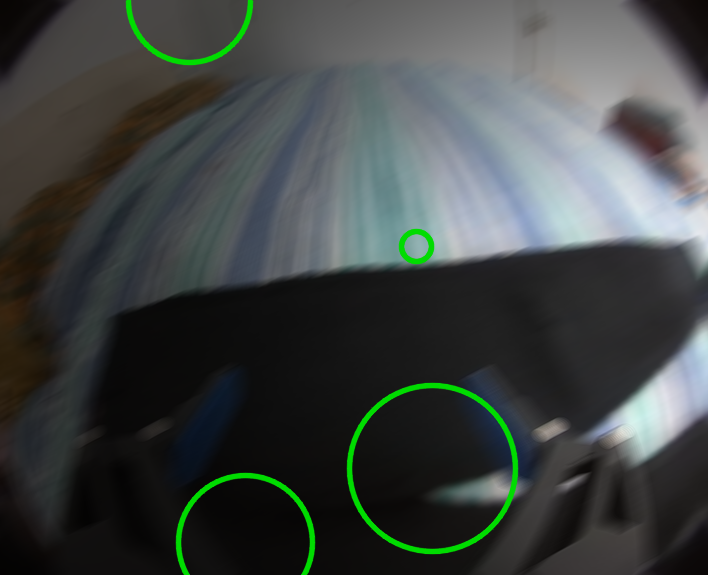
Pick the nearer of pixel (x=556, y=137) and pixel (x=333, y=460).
pixel (x=333, y=460)
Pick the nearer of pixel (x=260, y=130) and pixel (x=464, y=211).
pixel (x=464, y=211)
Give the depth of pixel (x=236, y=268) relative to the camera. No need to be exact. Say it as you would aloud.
twenty-seven centimetres
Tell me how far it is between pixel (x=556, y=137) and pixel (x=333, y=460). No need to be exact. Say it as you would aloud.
sixty-seven centimetres
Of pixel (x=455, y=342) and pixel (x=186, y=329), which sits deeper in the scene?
pixel (x=186, y=329)
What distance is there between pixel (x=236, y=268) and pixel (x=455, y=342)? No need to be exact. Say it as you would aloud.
twenty-three centimetres
